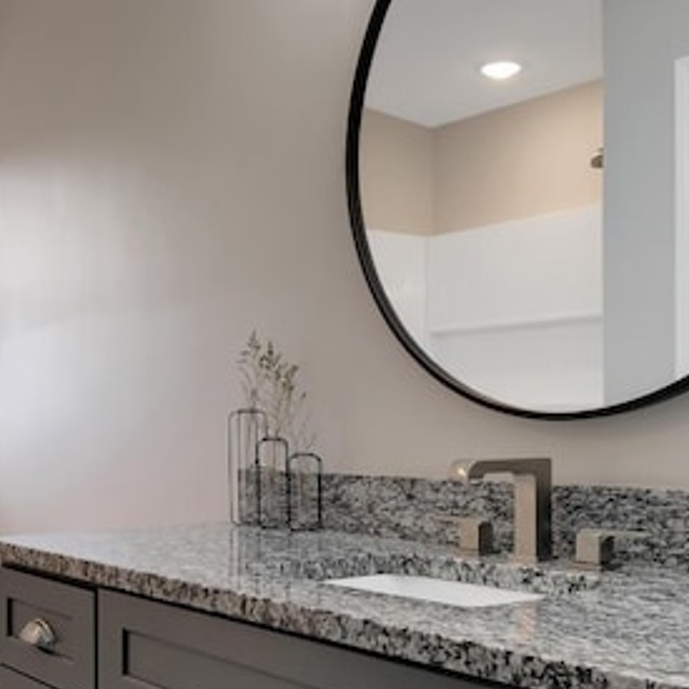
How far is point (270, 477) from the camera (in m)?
2.150
